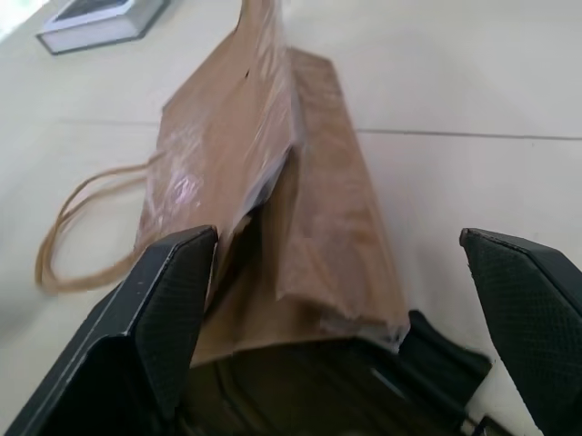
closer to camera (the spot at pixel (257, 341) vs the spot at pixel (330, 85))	the spot at pixel (257, 341)
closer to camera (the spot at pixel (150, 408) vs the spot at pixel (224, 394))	the spot at pixel (150, 408)
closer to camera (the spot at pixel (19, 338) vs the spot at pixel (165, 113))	the spot at pixel (19, 338)
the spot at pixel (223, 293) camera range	10 cm
